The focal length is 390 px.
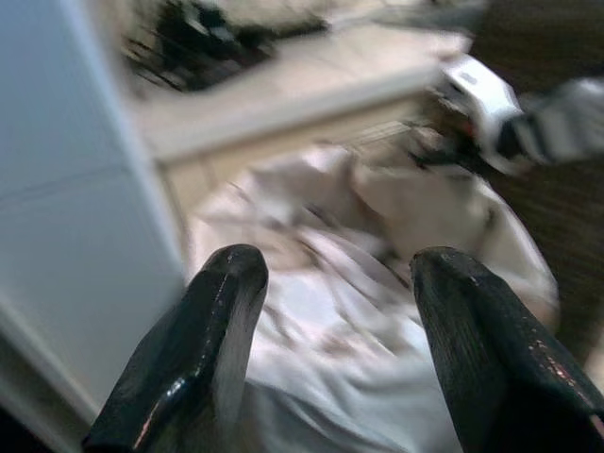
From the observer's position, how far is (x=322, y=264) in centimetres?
43.7

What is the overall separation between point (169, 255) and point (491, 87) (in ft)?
1.114

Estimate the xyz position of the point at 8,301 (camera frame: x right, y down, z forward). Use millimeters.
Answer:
(-227, 55, 292)

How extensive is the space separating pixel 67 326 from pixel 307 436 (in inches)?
8.86

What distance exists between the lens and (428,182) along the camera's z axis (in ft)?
1.433

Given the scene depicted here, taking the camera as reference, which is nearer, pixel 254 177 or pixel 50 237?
pixel 50 237

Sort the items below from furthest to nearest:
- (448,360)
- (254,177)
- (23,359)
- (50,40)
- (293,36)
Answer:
(293,36)
(254,177)
(23,359)
(50,40)
(448,360)

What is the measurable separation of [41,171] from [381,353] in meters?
0.275

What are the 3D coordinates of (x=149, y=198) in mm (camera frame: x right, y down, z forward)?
(-127, -25, 312)

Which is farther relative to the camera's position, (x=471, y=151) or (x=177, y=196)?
(x=177, y=196)

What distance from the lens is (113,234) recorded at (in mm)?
311

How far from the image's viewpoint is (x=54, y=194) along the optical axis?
274 mm

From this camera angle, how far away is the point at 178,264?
36.5 cm

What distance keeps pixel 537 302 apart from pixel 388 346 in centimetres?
14.5

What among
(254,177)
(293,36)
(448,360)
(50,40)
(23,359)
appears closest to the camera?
(448,360)

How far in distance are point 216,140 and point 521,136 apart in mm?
395

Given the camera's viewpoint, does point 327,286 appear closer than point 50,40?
No

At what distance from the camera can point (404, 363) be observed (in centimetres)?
27.3

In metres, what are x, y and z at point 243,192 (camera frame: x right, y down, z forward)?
(-0.082, -0.049, 0.504)

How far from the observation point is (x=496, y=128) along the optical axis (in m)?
0.351

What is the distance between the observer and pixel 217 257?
0.091 m

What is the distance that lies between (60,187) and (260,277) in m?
0.245

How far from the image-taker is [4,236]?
0.271 meters
